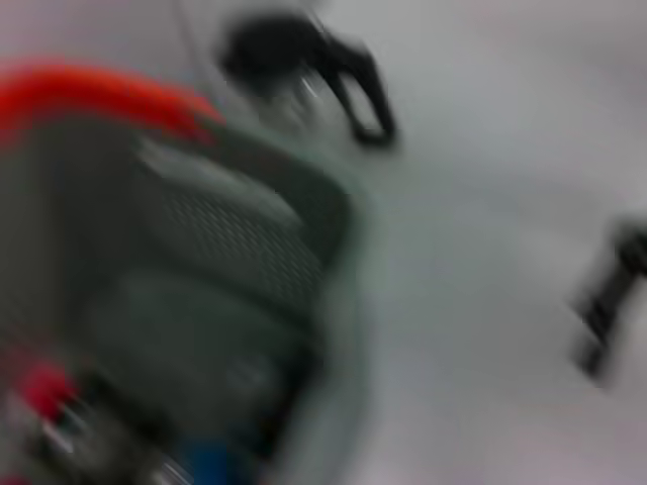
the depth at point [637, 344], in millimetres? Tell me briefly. In this image, the depth of point [637, 344] is roughly 417mm.
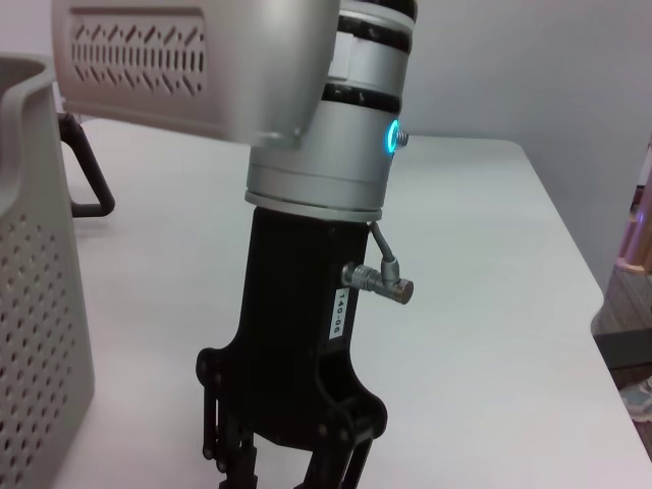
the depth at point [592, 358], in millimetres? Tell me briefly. In this image, the depth of point [592, 358] is roughly 414mm.
